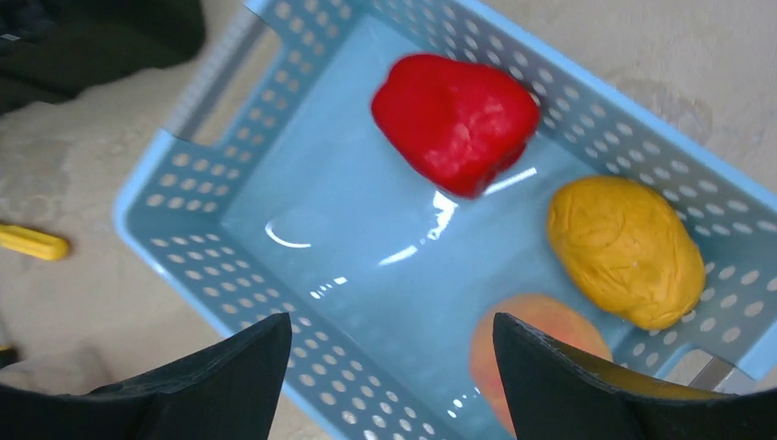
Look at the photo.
Please report the distance between the fingertips and the light blue basket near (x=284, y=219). Give it in cm. Answer in JSON.
Answer: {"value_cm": 17}
Should the jaws be shifted right to match up with the red pepper? Answer in JSON.
Answer: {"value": true}
How far to go forward till I'm level with the red pepper? Give it in cm. Answer in JSON.
Answer: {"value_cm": 10}
